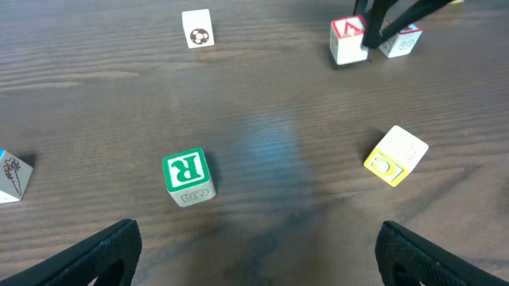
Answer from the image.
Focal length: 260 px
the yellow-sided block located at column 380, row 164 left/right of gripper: right
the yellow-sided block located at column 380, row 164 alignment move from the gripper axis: 9.7 centimeters right, 3.1 centimeters down
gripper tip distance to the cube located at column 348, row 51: 22.0 centimeters
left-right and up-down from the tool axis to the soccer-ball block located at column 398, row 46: 15.7 centimeters right, 4.4 centimeters up
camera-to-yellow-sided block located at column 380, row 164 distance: 20.1 centimeters
